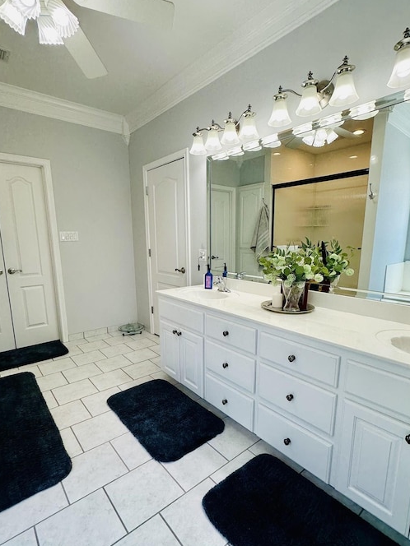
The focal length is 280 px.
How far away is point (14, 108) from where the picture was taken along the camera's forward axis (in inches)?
116

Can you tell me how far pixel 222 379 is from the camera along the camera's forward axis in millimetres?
1876

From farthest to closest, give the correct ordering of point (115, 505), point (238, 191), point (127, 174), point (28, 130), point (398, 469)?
1. point (127, 174)
2. point (28, 130)
3. point (238, 191)
4. point (115, 505)
5. point (398, 469)

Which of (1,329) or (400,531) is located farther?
(1,329)

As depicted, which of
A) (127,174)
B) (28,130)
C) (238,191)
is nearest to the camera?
(238,191)

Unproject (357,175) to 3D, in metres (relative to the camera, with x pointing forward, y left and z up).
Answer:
(1.64, -0.89, 0.56)

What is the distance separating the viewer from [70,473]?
1.52 metres

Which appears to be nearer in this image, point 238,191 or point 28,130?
point 238,191

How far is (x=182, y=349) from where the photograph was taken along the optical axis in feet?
7.29

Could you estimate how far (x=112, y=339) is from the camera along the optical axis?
356 centimetres

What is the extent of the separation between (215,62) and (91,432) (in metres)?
2.98

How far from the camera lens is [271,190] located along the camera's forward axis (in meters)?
2.14

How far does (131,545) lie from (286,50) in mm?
2891

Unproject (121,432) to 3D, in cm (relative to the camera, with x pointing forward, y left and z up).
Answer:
(184, 57, -110)

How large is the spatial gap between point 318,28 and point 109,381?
3013mm

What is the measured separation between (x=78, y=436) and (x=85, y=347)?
5.26ft

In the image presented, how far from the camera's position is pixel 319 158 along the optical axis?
182cm

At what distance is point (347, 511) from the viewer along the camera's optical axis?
1.26 metres

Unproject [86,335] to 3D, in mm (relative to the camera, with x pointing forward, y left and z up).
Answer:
(3585, 1542, -821)

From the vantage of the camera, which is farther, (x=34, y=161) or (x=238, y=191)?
(x=34, y=161)

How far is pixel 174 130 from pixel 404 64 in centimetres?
209

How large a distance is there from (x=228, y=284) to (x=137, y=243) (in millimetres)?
1732

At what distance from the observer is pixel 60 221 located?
129 inches
